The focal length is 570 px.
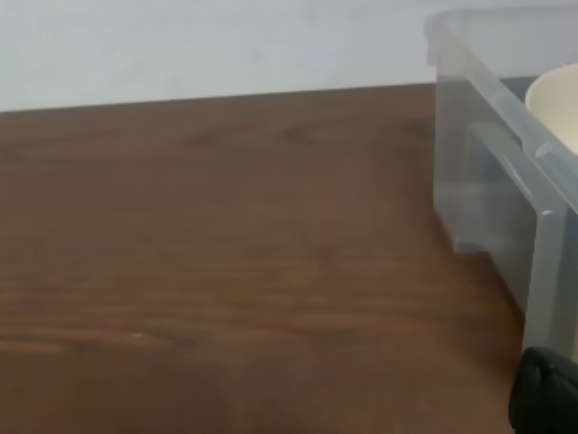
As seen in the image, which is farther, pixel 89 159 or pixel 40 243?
pixel 89 159

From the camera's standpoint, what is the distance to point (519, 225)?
12.30 inches

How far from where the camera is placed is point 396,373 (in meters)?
0.309

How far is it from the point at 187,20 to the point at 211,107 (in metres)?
0.093

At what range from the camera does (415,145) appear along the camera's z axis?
515 mm

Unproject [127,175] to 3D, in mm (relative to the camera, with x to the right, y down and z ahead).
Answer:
(-140, -36, 477)

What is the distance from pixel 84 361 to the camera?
312 millimetres

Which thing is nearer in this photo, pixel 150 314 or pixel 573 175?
pixel 573 175

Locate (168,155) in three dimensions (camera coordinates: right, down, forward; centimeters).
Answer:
(-11.1, -5.6, 50.5)

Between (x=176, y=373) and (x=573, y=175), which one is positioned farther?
(x=176, y=373)

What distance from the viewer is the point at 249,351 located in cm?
32.0

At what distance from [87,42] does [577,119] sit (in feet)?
1.443

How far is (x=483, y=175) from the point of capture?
1.128 ft

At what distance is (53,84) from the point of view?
1.875 feet

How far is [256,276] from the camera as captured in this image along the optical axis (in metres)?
0.372

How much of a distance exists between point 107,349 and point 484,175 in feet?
0.788

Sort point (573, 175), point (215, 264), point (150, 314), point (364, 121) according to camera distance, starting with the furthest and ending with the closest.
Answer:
1. point (364, 121)
2. point (215, 264)
3. point (150, 314)
4. point (573, 175)

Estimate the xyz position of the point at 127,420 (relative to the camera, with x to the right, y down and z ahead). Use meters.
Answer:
(-0.081, 0.102, 0.282)

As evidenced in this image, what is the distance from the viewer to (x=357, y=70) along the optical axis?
602 mm

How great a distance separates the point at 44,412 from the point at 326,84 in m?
0.437

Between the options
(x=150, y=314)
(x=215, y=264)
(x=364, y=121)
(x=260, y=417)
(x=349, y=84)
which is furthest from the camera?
(x=349, y=84)

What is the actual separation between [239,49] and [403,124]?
0.182 m

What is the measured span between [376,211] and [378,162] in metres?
0.073
